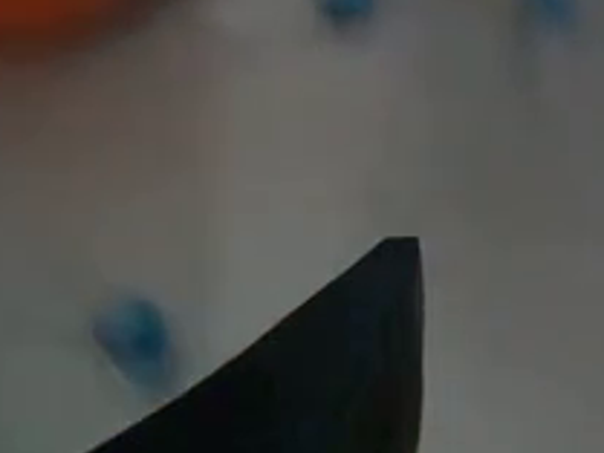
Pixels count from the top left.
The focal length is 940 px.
Point <345, 390> and point <281, 64>: which is further from the camera?
1) point <345, 390> 2) point <281, 64>
2

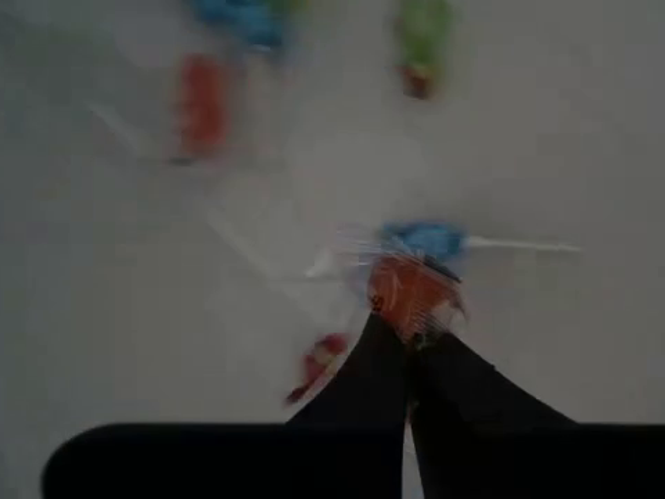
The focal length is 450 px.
Point <349, 155> and point <90, 415>: which is further from the camera?
1) point <90, 415> 2) point <349, 155>
1

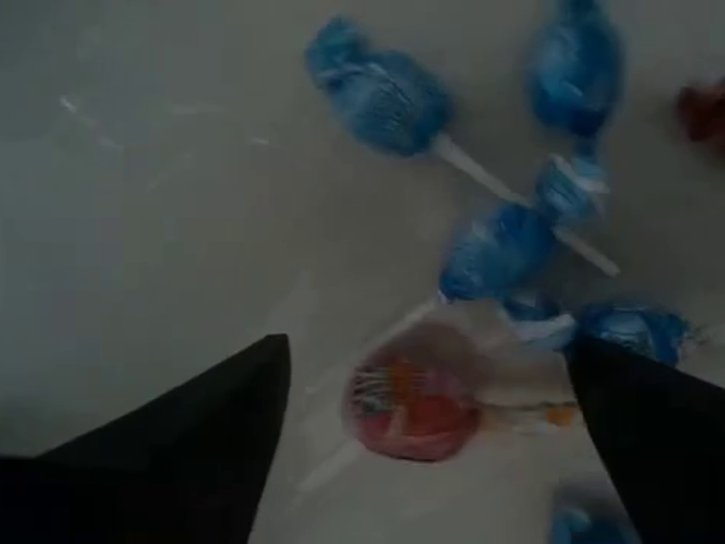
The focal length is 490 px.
Point <443, 156> and point <627, 389>: which is further from the camera?
1) point <627, 389> 2) point <443, 156>
2

